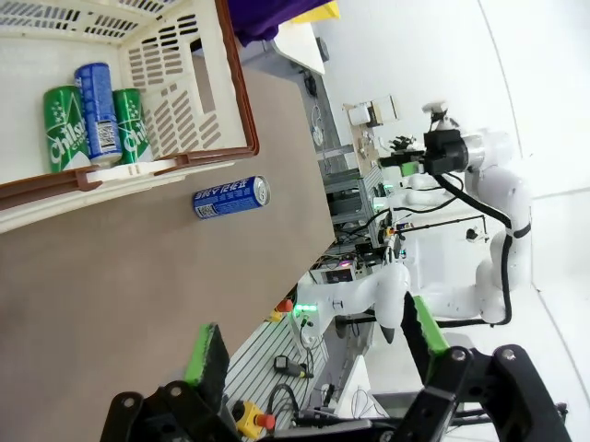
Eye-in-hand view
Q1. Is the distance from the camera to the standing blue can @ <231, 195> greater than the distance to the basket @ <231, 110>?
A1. Yes

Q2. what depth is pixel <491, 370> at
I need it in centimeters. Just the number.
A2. 9.7

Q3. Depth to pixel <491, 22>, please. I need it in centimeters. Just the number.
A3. 307.5

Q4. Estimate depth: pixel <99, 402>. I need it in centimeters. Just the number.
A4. 33.1

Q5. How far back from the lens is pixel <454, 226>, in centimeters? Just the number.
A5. 378.6

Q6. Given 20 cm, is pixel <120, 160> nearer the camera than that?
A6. No

